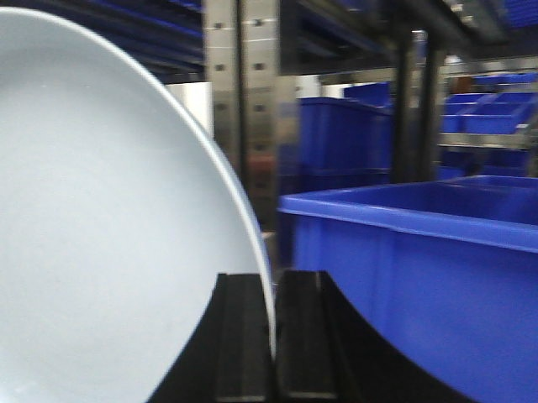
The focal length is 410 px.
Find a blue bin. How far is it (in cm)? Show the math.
Location: (346, 134)
Opposite edges: (346, 100), (346, 169)
Apparent size = 169 - 100 = 69 px
Physical size ≈ 16.3 cm
Distance = focal length × physical size / apparent size = 410 × 16.3 / 69 = 96.9 cm
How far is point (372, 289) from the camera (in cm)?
38.1
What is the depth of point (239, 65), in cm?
54.8
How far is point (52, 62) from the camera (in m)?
0.131
